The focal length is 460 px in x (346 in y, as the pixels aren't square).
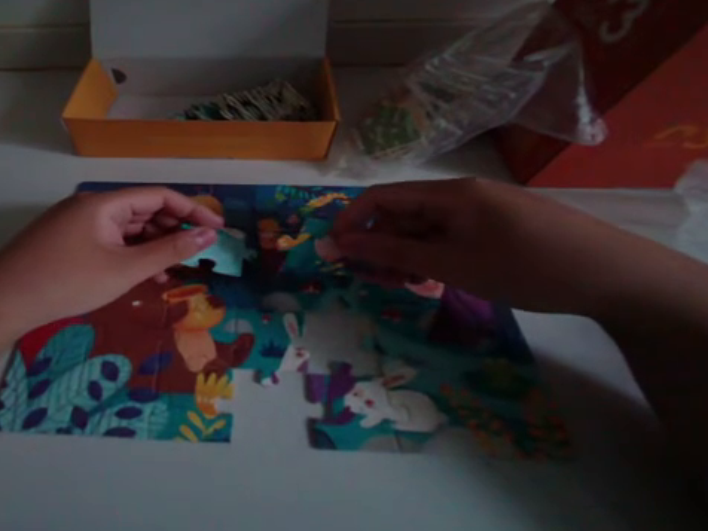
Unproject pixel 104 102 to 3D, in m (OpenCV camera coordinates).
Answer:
(-0.236, -0.205, 0.377)

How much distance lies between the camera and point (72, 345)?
0.885 feet

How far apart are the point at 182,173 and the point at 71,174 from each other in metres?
0.10

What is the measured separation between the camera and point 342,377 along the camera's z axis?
304 millimetres

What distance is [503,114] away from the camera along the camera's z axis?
0.32m

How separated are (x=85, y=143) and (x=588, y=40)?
38.1 cm

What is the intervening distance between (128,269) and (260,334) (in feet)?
0.34

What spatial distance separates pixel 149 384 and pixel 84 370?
4.1cm

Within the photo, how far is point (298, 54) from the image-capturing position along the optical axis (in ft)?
1.30

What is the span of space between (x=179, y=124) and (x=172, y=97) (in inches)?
3.58

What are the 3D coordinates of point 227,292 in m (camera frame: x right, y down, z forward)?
(-0.084, 0.026, 0.312)

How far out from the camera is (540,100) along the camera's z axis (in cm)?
33.0

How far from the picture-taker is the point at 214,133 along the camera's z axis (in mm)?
350

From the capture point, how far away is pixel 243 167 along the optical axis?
1.220ft

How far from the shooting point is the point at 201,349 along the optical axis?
0.29 metres

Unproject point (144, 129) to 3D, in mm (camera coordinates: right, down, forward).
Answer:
(-168, -144, 336)

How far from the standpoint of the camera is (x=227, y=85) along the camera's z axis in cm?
40.3
